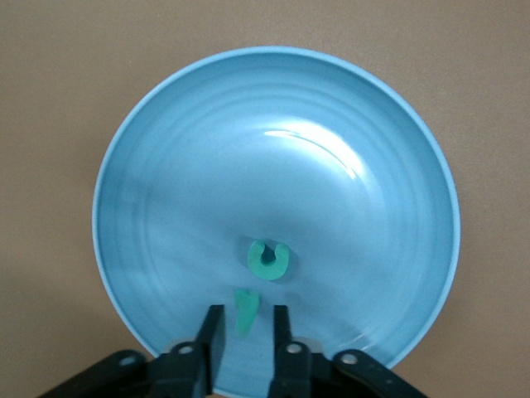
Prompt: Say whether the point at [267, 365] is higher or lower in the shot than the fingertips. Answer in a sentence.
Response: The point at [267, 365] is lower in the shot.

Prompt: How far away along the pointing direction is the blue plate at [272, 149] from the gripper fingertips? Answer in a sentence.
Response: To be level with the blue plate at [272, 149], the gripper must still advance 0.028 m.

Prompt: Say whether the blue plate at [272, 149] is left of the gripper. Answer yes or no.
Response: no

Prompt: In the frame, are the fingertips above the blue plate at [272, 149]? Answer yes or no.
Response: No.

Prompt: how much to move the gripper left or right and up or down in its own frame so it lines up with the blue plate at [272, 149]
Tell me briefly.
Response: Go 0.013 m to the right and 0.090 m up.

